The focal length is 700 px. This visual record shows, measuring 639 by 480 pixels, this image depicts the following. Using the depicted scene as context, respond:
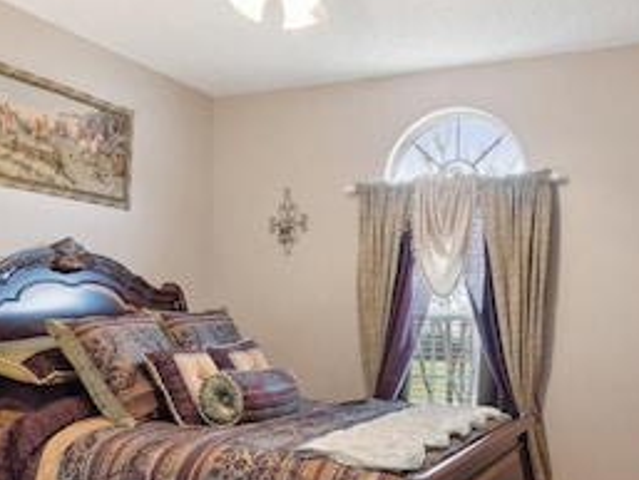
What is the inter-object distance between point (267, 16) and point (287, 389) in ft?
6.27

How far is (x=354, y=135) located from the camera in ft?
15.6

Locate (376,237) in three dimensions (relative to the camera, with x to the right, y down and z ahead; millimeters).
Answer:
(385, 4, 4510)

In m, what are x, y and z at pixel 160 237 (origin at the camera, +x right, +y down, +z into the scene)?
(-1.02, 0.01, 4.78)

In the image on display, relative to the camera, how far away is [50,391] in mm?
3273

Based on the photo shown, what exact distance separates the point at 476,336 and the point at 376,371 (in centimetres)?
67

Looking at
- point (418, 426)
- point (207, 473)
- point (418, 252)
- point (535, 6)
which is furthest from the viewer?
point (418, 252)

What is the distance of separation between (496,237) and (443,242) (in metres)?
0.33

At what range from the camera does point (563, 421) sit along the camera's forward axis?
3.90 meters

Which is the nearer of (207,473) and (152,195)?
(207,473)

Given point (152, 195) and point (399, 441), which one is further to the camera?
point (152, 195)

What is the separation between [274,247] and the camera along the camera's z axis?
16.4 ft

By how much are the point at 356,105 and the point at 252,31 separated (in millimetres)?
978

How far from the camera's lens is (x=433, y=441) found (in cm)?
257

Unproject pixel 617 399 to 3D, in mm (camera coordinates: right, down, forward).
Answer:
(1712, 913, 3768)

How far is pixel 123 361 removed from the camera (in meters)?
3.30

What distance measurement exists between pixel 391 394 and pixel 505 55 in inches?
85.0

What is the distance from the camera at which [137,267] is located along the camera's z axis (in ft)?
15.1

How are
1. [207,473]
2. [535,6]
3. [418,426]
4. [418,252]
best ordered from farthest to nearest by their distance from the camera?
1. [418,252]
2. [535,6]
3. [418,426]
4. [207,473]

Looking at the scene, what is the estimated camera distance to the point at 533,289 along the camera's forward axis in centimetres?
396

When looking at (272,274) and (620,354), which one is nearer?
(620,354)

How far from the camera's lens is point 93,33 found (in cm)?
423

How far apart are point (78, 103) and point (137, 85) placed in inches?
21.1
